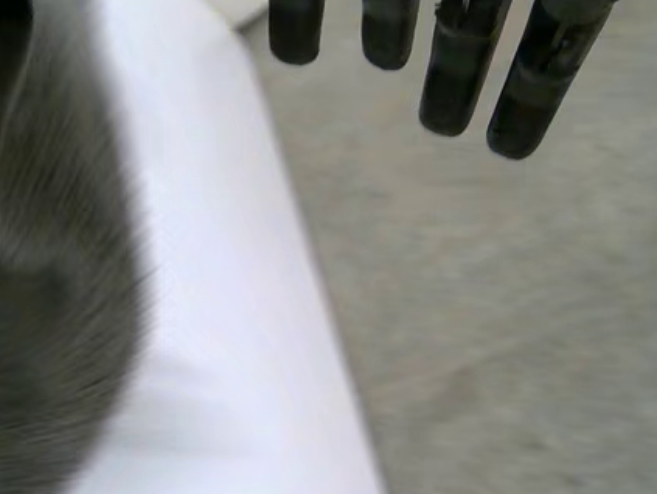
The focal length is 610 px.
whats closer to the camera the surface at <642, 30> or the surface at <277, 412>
the surface at <277, 412>

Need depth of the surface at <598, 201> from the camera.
59.9 cm

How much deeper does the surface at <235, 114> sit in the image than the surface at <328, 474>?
18.9 cm

